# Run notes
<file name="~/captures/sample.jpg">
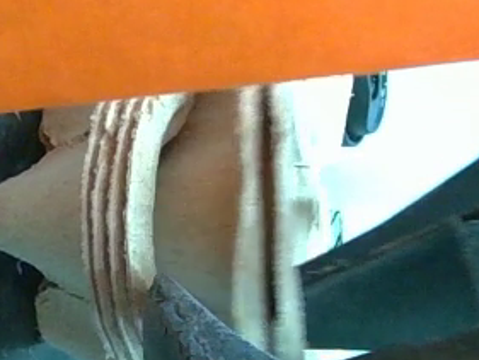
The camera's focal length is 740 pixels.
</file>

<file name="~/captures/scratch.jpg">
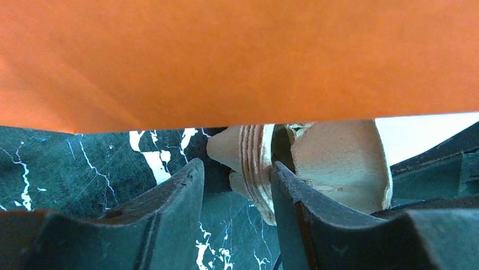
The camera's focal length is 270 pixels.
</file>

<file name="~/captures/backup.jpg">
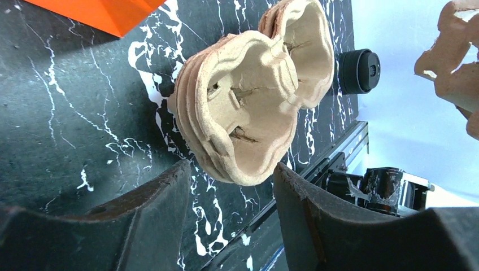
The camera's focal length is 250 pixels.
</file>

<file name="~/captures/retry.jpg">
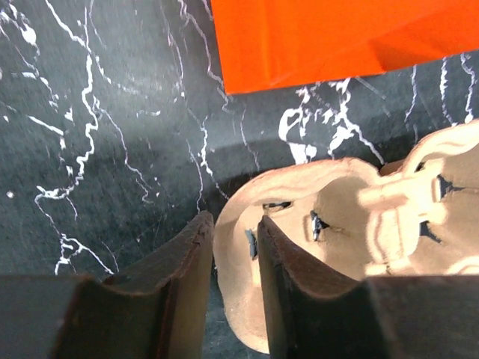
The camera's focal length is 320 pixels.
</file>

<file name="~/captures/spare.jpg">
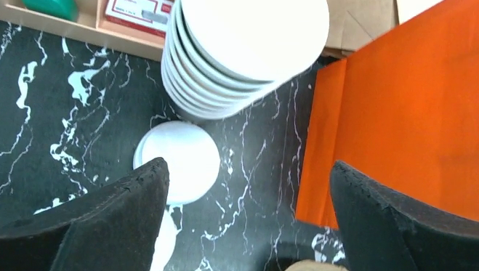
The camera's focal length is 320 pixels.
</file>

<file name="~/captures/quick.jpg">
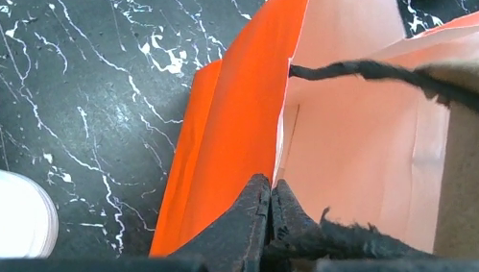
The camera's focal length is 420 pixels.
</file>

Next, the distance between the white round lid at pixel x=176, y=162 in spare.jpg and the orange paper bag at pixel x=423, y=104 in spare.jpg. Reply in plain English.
About 24 centimeters, straight-line.
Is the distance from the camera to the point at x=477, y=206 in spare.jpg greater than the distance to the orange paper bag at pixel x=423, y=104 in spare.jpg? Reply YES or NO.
NO
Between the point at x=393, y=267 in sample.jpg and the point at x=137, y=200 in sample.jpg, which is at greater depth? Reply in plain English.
That would be the point at x=393, y=267 in sample.jpg.
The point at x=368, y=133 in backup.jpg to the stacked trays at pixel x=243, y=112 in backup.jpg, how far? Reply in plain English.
Estimated: 56 centimeters.
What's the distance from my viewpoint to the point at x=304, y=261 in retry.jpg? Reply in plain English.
Roughly 9 centimeters.
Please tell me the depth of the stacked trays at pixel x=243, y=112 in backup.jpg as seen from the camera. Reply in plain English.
Approximately 23 centimeters.
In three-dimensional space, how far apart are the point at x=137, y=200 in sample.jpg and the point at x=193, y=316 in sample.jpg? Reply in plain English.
The distance is about 4 centimeters.
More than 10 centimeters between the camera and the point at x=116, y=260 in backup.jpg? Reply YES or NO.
NO
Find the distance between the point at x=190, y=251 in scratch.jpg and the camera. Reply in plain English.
Roughly 12 centimeters from the viewpoint.
